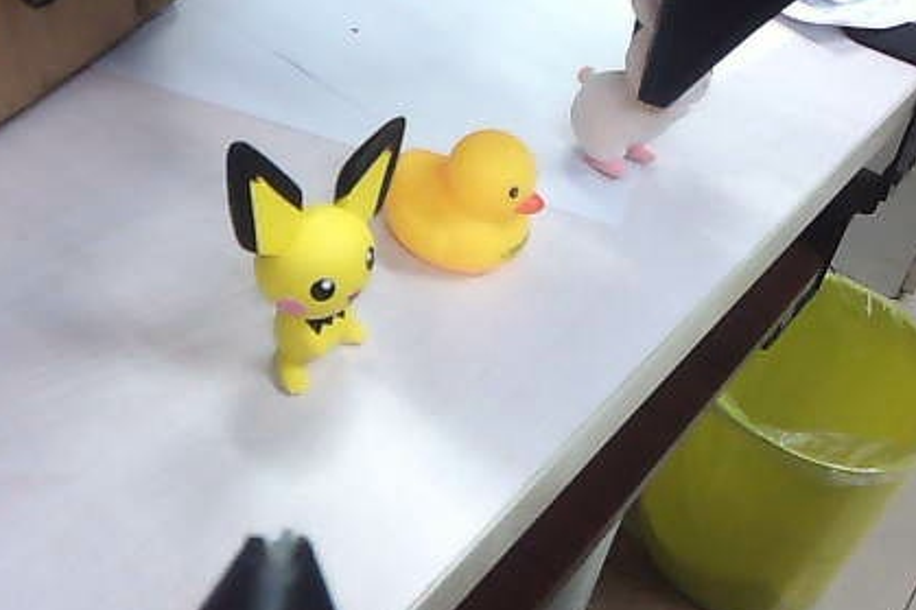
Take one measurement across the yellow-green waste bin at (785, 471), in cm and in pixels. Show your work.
True size: about 32.0 cm
Opposite edges: (687, 593), (912, 322)
Size in pixels = sqrt((912 - 687)^2 + (593 - 322)^2) = 352 px
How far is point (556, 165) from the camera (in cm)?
36.7
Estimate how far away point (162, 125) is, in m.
0.36
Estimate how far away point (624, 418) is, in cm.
28.8
